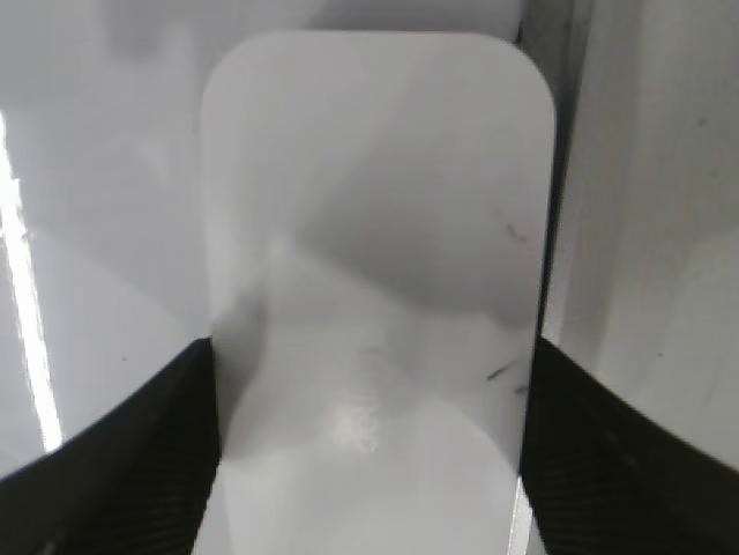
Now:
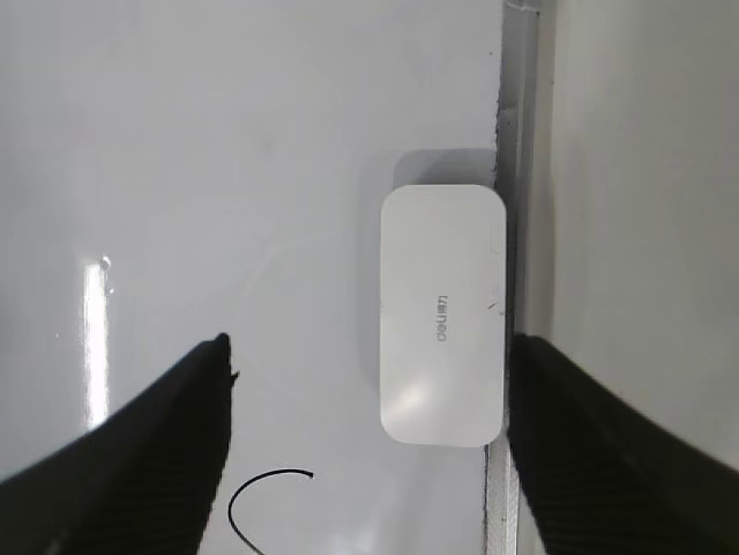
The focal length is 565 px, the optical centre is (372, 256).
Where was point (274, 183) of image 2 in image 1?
out of view
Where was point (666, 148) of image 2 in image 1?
out of view
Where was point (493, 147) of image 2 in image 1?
out of view
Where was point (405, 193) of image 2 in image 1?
[261, 52]
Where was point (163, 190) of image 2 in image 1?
out of view
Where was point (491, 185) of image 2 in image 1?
[505, 28]
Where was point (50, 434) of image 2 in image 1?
out of view
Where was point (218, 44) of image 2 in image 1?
out of view
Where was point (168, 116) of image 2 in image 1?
out of view
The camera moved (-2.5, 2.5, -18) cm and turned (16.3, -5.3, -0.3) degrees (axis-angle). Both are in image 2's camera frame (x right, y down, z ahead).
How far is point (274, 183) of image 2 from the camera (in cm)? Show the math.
In image 1: out of view, so can't triangulate
Depth by eye: about 31.0 cm
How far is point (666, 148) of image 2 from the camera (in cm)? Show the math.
In image 1: out of view, so can't triangulate
Depth by eye: about 29.1 cm
